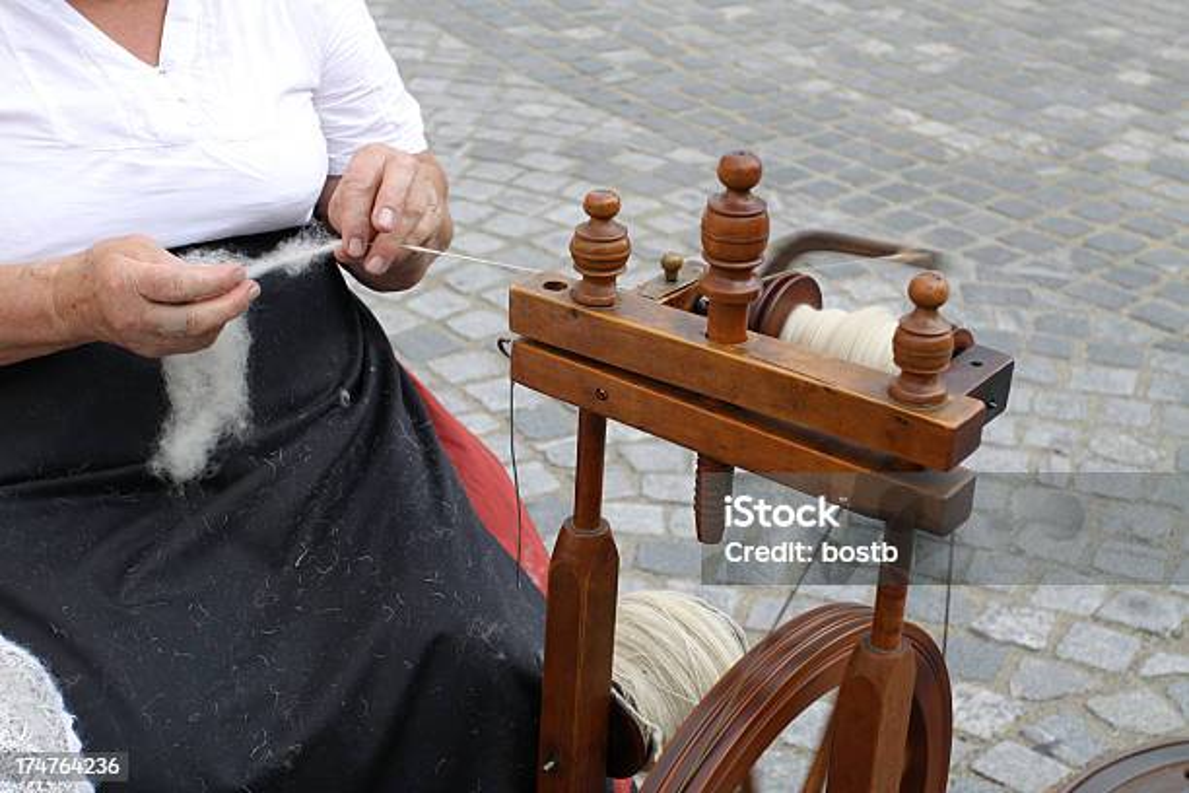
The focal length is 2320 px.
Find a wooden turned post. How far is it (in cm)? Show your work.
Location: (729, 304)
Edges: (706, 541), (741, 152)
Span in the image = sqrt((741 - 706)^2 + (541 - 152)^2) = 391 px
Real span: about 24.0 cm
Depth = focal length * real span / span in the image = 2320 * 24.0 / 391 = 142.4 cm
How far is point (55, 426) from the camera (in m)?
1.640
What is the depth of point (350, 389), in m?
1.777
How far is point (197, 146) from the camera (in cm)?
169.3
